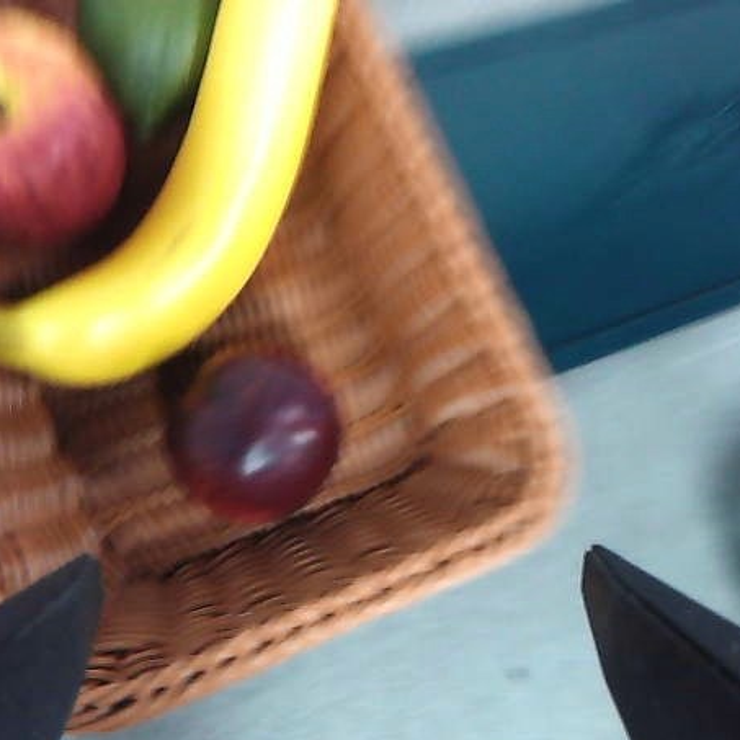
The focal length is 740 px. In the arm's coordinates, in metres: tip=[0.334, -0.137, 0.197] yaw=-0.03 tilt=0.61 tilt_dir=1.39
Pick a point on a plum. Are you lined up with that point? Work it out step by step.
Plum: pixel (254, 438)
Where the gripper would land if lowered straight down: (310, 574)
Error right in the image ≈ -0.019 m
Error up in the image ≈ 0.040 m
Image right, in the arm's axes = (cos(yaw), sin(yaw)) = (cos(-0.03), sin(-0.03)) = (1.000, -0.030)
Image up, in the arm's axes = (-sin(yaw), cos(yaw)) = (0.030, 1.000)
Move = error right × image right + error up × image up = -0.019 × (1.000, -0.030) + 0.040 × (0.030, 1.000) = (-0.018, 0.041) m
New position = tip + move = (0.334, -0.137) + (-0.018, 0.041) = (0.316, -0.096) m
Length of the move = √((-0.018)² + 0.041²) = 0.045 m
Lined up (within 0.02 m)? 0.045 ≥ 0.02, so no
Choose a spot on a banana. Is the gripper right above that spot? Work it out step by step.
Banana: pixel (178, 227)
Where the gripper would land if lowered straight down: (310, 574)
Error right in the image ≈ -0.048 m
Error up in the image ≈ 0.118 m
Image right, in the arm's axes = (cos(yaw), sin(yaw)) = (cos(-0.03), sin(-0.03)) = (1.000, -0.030)
Image up, in the arm's axes = (-sin(yaw), cos(yaw)) = (0.030, 1.000)
Move = error right × image right + error up × image up = -0.048 × (1.000, -0.030) + 0.118 × (0.030, 1.000) = (-0.044, 0.119) m
New position = tip + move = (0.334, -0.137) + (-0.044, 0.119) = (0.290, -0.018) m
Length of the move = √((-0.044)² + 0.119²) = 0.127 m
Lined up (within 0.02 m)? 0.127 ≥ 0.02, so no
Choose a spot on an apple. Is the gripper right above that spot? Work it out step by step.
Apple: pixel (8, 123)
Where the gripper would land if lowered straight down: (310, 574)
Error right in the image ≈ -0.098 m
Error up in the image ≈ 0.137 m
Image right, in the arm's axes = (cos(yaw), sin(yaw)) = (cos(-0.03), sin(-0.03)) = (1.000, -0.030)
Image up, in the arm's axes = (-sin(yaw), cos(yaw)) = (0.030, 1.000)
Move = error right × image right + error up × image up = -0.098 × (1.000, -0.030) + 0.137 × (0.030, 1.000) = (-0.094, 0.140) m
New position = tip + move = (0.334, -0.137) + (-0.094, 0.140) = (0.240, 0.003) m
Length of the move = √((-0.094)² + 0.140²) = 0.169 m
Lined up (within 0.02 m)? 0.169 ≥ 0.02, so no
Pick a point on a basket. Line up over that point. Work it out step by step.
Basket: pixel (464, 374)
Where the gripper would land if lowered straight down: (310, 574)
Error right in the image ≈ 0.056 m
Error up in the image ≈ 0.071 m
Image right, in the arm's axes = (cos(yaw), sin(yaw)) = (cos(-0.03), sin(-0.03)) = (1.000, -0.030)
Image up, in the arm's axes = (-sin(yaw), cos(yaw)) = (0.030, 1.000)
Move = error right × image right + error up × image up = 0.056 × (1.000, -0.030) + 0.071 × (0.030, 1.000) = (0.058, 0.069) m
New position = tip + move = (0.334, -0.137) + (0.058, 0.069) = (0.392, -0.068) m
Length of the move = √(0.058² + 0.069²) = 0.090 m
Already lined up (within 0.02 m)? 0.090 ≥ 0.02, so no
